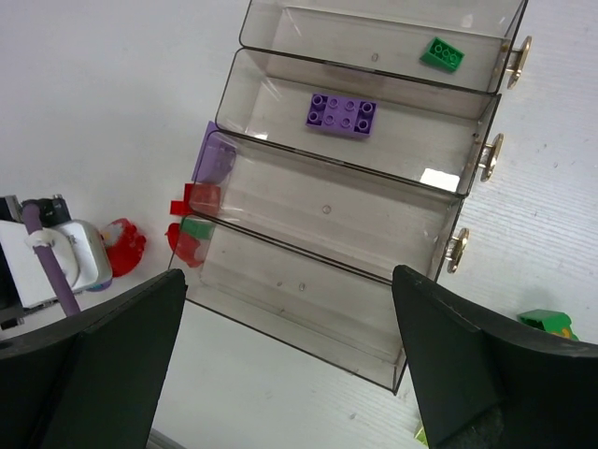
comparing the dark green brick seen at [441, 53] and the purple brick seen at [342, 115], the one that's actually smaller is the dark green brick.
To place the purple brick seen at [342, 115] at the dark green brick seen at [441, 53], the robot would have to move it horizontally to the right in the image.
